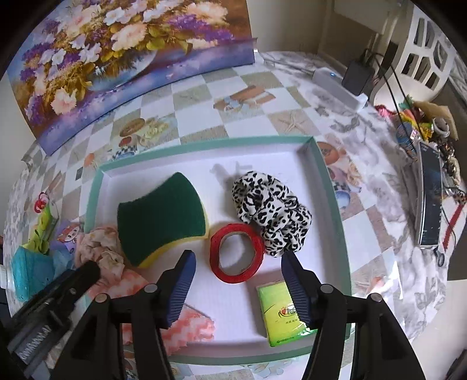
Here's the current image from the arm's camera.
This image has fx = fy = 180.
(1) If the hand sits mid-frame, which side of it, right or left, has less room to spare because of the tray at (329,190)? Return JSON.
Solution: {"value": "right"}
(2) Which side edge of the image is the tray at (329,190) close to, left or right? Return JSON.
Solution: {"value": "right"}
(3) Suppose a coordinate system puts the green sponge at a lower x than the green tissue pack. Toward which image side, left or right, does x increase? Return JSON.
Solution: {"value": "right"}
(4) Would you need to add to the green sponge's x-coordinate to reach the centre's x? Return JSON.
Solution: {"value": "yes"}
